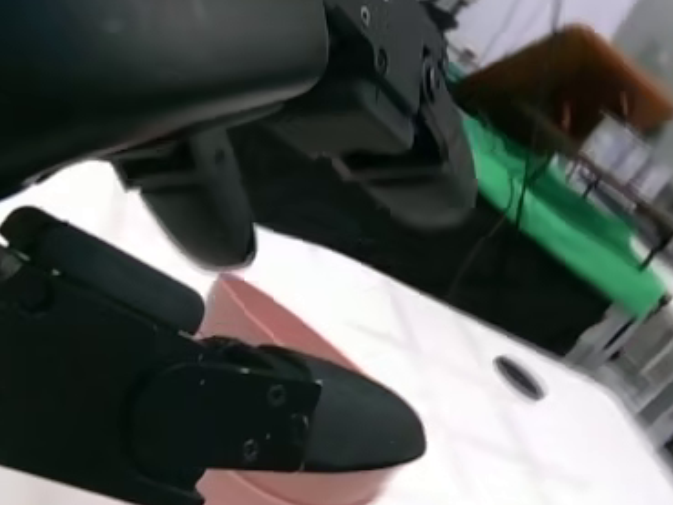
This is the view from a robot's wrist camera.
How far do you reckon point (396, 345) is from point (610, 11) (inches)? 75.7 inches
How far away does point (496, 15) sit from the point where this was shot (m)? 1.636 metres
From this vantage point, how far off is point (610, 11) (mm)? 2172 millimetres
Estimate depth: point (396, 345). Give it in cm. 60.3 centimetres
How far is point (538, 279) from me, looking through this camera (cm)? 107.5 centimetres
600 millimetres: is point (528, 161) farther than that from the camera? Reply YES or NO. YES
